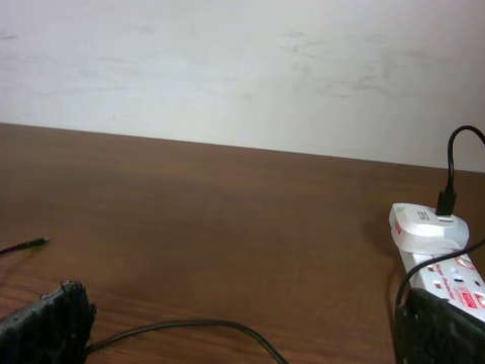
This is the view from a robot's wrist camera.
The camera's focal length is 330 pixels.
The white adapter at (427, 234): how wide? Round it. Don't use digits.
Answer:
five centimetres
